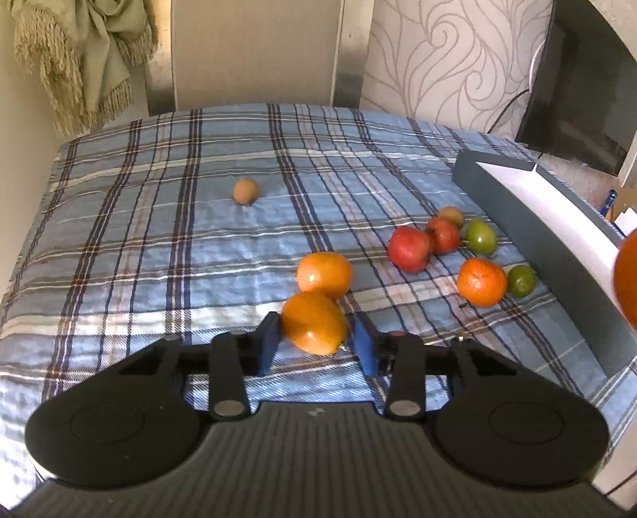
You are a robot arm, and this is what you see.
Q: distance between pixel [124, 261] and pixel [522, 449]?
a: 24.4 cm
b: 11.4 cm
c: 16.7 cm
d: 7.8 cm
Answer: a
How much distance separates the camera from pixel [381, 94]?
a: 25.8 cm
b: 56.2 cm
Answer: b
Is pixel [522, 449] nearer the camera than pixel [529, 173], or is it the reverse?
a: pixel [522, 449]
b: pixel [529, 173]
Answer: a
